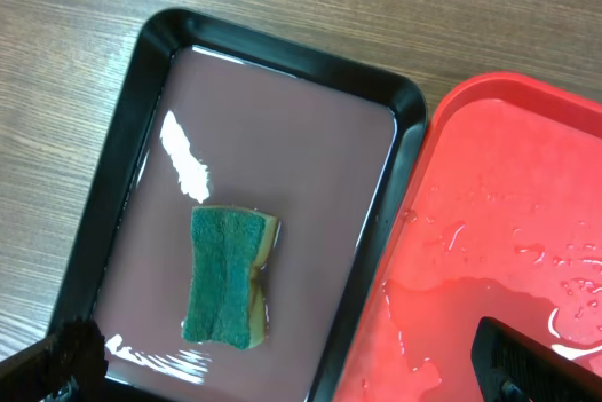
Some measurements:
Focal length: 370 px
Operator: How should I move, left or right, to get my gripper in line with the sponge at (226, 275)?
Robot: Left, I think.
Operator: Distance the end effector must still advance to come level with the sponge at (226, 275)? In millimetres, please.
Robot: About 128 mm along the axis.
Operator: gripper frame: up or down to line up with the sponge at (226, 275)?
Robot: Shift down.
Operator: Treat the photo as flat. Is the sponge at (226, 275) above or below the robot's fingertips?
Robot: In the photo, the sponge at (226, 275) is above the robot's fingertips.
